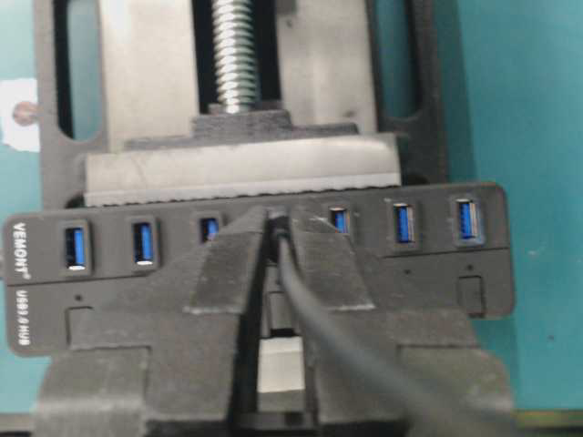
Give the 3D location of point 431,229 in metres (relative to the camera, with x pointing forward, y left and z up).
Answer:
(0.191, -0.046, -0.002)

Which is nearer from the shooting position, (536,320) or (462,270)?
(462,270)

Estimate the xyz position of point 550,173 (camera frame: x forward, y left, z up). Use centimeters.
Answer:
(25.4, -11.3, 2.2)

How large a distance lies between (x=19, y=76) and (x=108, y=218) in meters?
0.10

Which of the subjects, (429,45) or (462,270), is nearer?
(462,270)

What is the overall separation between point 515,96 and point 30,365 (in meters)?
0.23

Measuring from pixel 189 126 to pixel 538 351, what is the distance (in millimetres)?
173

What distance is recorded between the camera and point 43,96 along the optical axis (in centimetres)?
22.5

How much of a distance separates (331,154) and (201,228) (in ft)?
0.16

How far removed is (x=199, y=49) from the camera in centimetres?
21.3

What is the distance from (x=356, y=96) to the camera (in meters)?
0.21

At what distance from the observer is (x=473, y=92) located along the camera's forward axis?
25.2cm

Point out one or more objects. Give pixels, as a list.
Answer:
- USB (278, 221)
- fixed hub (277, 282)

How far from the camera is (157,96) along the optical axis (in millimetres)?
210

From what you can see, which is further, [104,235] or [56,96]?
[56,96]

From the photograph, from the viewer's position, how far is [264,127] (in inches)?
7.59

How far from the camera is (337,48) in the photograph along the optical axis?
216 mm

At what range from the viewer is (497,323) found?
0.25m
